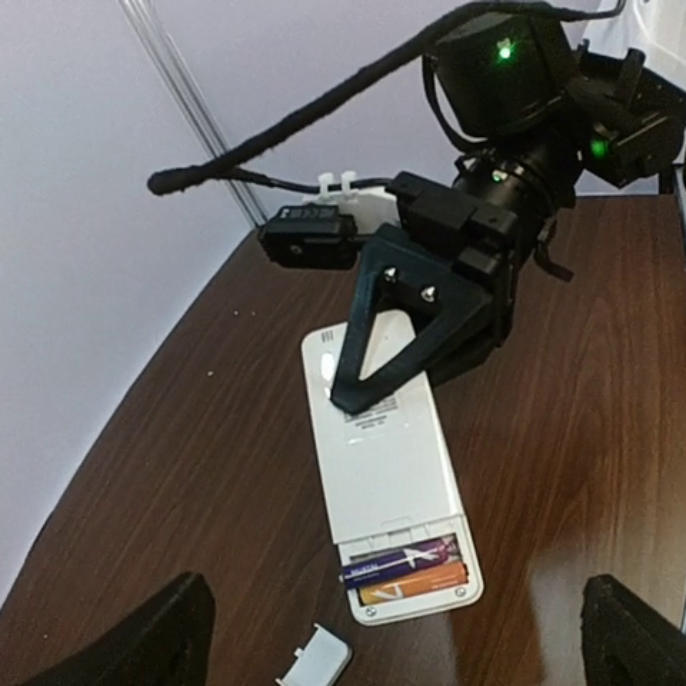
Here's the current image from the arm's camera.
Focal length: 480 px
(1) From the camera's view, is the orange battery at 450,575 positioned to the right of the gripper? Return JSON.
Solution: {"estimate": true}
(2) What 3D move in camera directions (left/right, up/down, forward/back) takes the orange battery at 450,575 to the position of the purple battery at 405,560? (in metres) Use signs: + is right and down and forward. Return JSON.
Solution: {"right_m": -0.018, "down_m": -0.005, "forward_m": 0.005}
